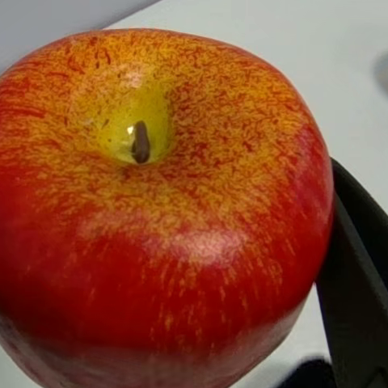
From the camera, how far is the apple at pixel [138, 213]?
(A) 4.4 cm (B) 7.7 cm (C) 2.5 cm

(B)

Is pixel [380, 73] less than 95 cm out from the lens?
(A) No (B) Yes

(B)

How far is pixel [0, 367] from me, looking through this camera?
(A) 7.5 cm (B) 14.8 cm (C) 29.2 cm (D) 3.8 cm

(C)

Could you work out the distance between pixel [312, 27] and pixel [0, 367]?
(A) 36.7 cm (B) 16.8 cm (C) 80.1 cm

(A)

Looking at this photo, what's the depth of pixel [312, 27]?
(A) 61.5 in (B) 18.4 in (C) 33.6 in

(B)

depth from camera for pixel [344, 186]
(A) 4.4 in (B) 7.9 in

(A)

